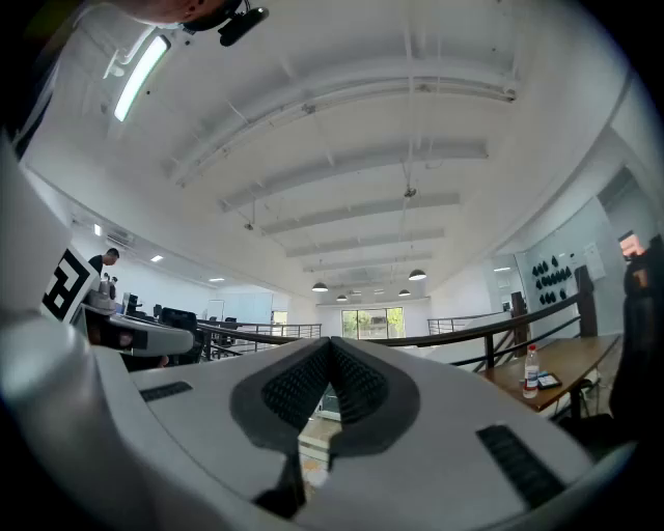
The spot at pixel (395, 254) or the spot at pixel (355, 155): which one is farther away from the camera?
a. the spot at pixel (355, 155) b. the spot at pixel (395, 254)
b. the spot at pixel (395, 254)
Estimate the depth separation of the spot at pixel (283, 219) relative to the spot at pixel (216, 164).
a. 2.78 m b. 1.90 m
b. 1.90 m
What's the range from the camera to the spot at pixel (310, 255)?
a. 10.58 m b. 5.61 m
b. 5.61 m
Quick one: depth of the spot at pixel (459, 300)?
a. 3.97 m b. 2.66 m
a. 3.97 m
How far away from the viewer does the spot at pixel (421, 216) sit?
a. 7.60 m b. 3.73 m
b. 3.73 m
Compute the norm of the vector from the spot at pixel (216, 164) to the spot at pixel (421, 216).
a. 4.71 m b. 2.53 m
a. 4.71 m
